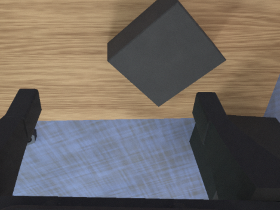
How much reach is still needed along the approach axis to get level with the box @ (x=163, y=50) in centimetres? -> 9.1 centimetres
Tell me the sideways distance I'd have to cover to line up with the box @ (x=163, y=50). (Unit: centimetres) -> right: 3.8 centimetres
